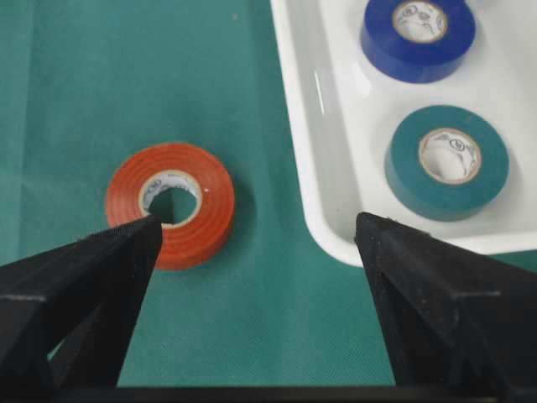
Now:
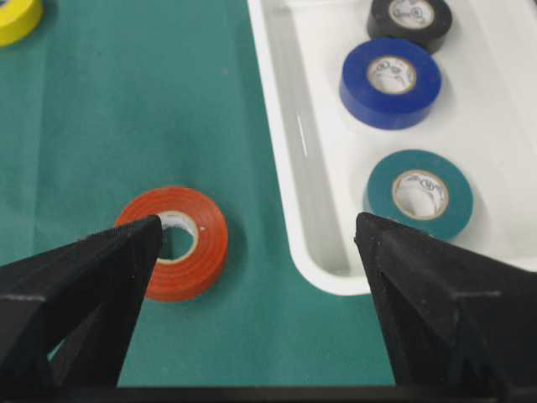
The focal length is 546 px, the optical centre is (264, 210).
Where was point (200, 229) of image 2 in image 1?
[204, 191]
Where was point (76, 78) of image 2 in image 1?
[69, 22]
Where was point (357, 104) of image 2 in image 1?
[380, 53]
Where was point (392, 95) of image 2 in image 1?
[419, 44]
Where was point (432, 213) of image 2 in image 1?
[462, 177]
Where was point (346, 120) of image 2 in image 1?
[368, 72]
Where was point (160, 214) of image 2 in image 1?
[160, 174]
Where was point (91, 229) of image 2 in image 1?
[85, 189]
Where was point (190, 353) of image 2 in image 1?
[193, 326]
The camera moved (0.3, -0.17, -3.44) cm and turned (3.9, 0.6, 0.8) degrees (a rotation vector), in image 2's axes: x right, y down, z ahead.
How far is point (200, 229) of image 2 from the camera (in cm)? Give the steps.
In image 1: (204, 191)
Lens distortion: small
Without the rotation = (204, 191) rotated by (-3.9, -0.6, -0.8) degrees = (198, 229)
Shift in x = 198 - 200 = -2 px, too small to triangulate
Depth by eye ≈ 34.7 cm
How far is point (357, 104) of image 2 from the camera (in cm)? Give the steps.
In image 1: (380, 53)
Lens distortion: small
Without the rotation = (380, 53) rotated by (-3.9, -0.6, -0.8) degrees = (370, 91)
Shift in x = 370 - 357 = 13 px
Pixels from centre = 370 - 264 = 106 px
Depth = (focal length · move right - pixels from centre · move ahead) / shift = (546 · 0.3 - 106 · (-3.44)) / 13 = (163.8 - (-364.64)) / 13 = 528.44 / 13 = 40.6 cm
